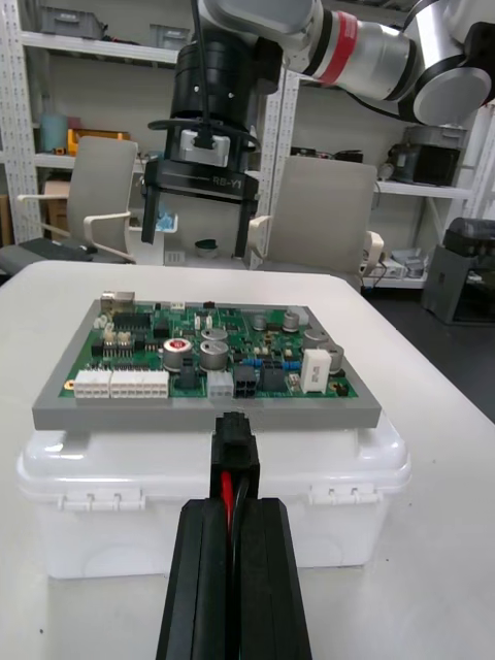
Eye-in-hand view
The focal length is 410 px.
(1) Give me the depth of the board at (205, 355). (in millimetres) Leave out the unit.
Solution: 253
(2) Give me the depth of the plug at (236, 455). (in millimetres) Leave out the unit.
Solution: 119
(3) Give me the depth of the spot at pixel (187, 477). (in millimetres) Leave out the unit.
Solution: 243
